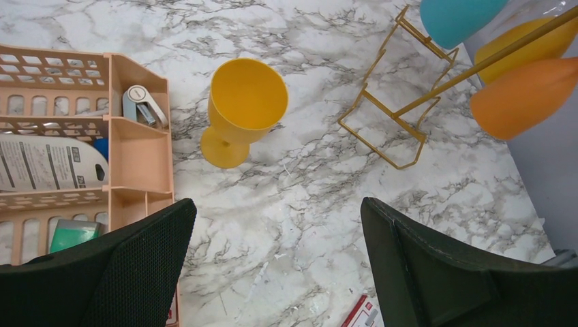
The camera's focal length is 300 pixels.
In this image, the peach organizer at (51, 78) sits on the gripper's left.
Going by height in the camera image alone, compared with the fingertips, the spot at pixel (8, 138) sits higher.
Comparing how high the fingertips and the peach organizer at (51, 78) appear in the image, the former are lower.
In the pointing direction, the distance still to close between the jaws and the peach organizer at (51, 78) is 26.2 cm.
